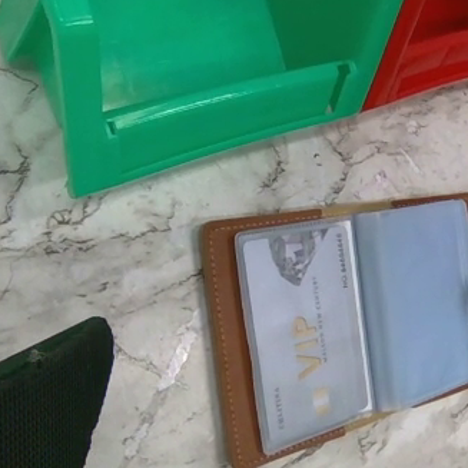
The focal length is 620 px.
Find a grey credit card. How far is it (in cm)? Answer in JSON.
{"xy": [296, 258], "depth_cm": 26.8}
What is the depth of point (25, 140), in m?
0.216
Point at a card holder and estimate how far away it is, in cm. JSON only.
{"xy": [428, 281], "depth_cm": 30.1}
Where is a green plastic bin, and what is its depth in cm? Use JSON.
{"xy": [196, 15], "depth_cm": 24.8}
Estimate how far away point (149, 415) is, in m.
0.241
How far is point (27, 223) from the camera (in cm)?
21.7
